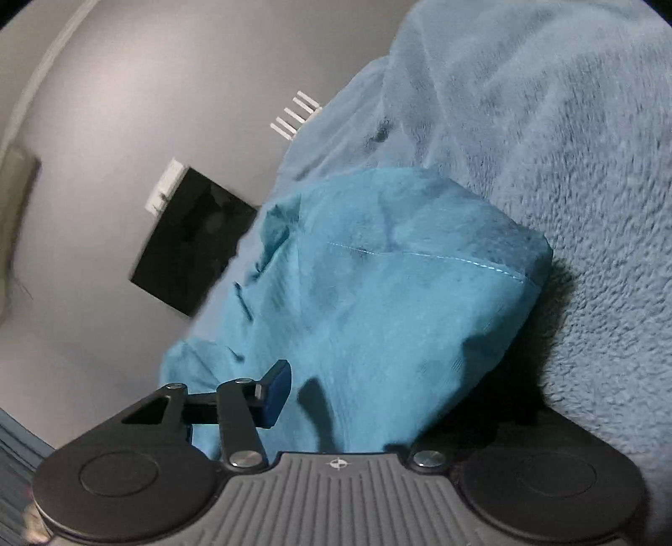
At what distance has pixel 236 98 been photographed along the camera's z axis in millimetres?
1583

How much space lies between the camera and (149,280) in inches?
65.71

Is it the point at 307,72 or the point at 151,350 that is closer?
the point at 307,72

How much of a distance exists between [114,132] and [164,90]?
43.2 cm

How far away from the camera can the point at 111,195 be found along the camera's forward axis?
5.192ft

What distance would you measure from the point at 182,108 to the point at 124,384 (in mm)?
2098

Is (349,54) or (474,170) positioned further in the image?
(349,54)

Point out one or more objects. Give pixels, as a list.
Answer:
- blanket (567,147)

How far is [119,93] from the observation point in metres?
1.34

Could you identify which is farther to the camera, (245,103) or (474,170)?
(245,103)

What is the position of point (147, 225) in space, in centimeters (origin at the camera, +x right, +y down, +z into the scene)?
(-124.9, -44.4, 172.1)

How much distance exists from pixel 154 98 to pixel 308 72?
1.00 m

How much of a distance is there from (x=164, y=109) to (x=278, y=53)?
797 mm

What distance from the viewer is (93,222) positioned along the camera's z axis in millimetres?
1601

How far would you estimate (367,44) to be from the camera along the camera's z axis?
1607mm

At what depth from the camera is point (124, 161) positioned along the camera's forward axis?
5.020 feet

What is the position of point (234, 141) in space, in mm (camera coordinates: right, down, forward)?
(-645, -935, 1681)

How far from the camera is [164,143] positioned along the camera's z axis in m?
1.57
